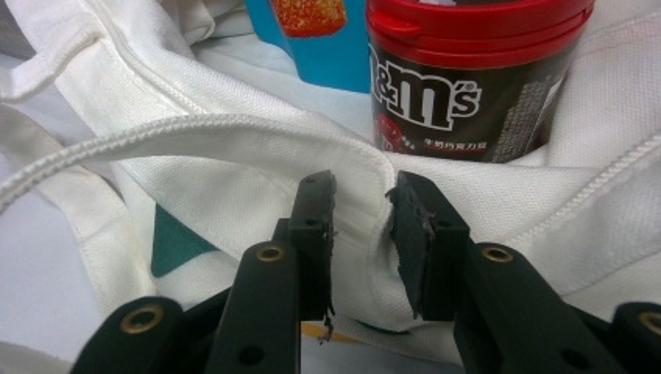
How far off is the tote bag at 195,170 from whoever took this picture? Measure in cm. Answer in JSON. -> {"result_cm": 9.9}
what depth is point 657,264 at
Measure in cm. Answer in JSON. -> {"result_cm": 8.2}
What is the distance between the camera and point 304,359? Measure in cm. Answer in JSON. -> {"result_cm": 10.0}
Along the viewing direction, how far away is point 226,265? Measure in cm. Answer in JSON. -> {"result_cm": 10.4}
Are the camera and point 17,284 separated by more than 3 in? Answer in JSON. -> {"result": true}
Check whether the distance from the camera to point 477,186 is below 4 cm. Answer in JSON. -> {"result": false}
